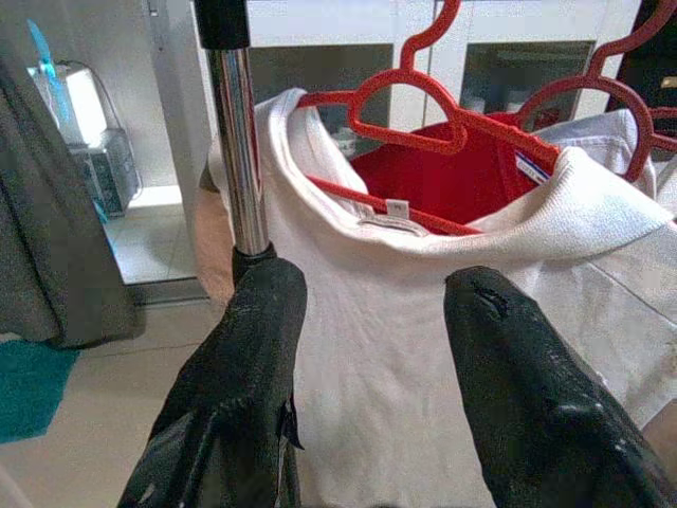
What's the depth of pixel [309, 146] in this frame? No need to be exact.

28 cm.

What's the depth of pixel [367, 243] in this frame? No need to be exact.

25 cm.

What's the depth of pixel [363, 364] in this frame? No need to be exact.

31 cm.

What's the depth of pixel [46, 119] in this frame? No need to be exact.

80 cm.

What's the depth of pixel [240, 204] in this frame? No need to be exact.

24 cm.

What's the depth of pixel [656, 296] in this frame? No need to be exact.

19 cm.

